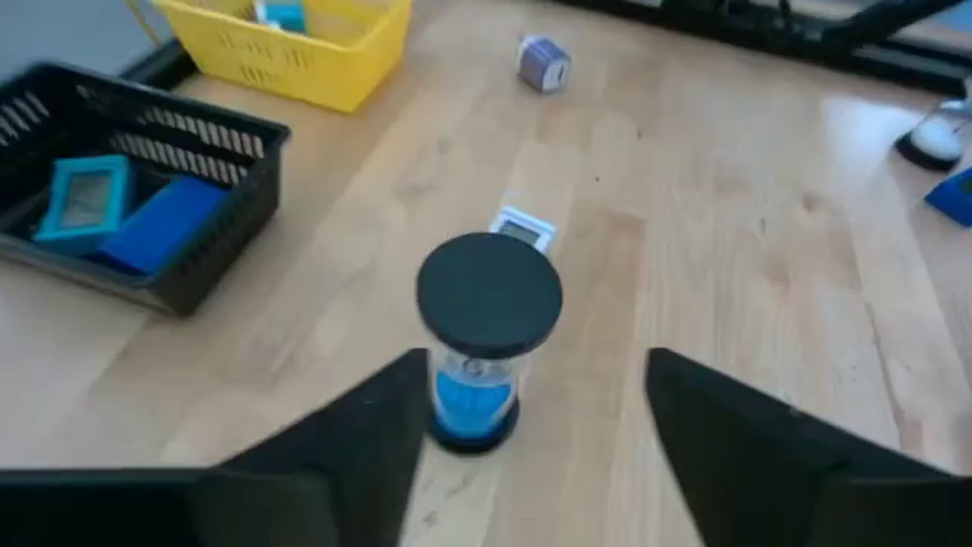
> To withdraw sideways from the blue block at x=157, y=230, should the gripper move to the left or to the right?
right
> Left or right: which way does the blue block at x=157, y=230 travel to reach the dark round cap at x=491, y=295 in this shot?
right
> Camera-relative depth: does the dark round cap at x=491, y=295 move closer or farther to get to the blue block at x=157, y=230?
farther
